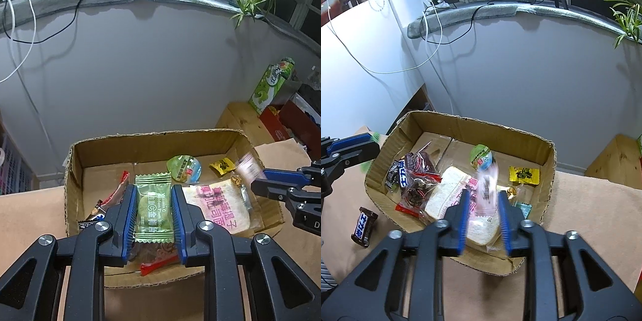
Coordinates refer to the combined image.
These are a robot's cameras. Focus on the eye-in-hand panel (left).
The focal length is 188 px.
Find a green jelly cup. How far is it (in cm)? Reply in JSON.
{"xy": [185, 168], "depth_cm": 26.2}
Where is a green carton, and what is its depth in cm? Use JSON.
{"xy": [273, 83], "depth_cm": 70.2}
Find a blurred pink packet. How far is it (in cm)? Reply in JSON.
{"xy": [247, 167], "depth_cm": 17.5}
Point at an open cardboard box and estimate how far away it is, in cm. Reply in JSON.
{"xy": [151, 136], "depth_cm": 24.3}
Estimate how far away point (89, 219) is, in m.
0.195
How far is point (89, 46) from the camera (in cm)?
45.2
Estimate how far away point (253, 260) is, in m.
0.059
